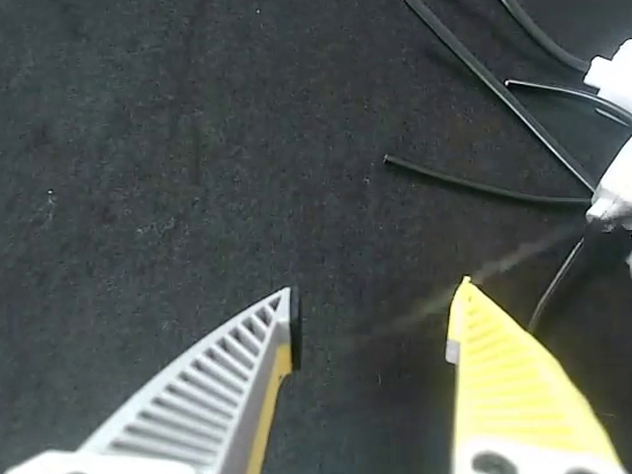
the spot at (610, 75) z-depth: 0.201 meters
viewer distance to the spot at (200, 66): 0.218 meters
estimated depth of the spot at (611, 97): 0.202 meters
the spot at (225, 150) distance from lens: 0.206 meters
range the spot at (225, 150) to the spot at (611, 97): 0.153 meters
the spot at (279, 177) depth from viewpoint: 0.202 meters
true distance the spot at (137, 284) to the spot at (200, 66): 0.094 meters
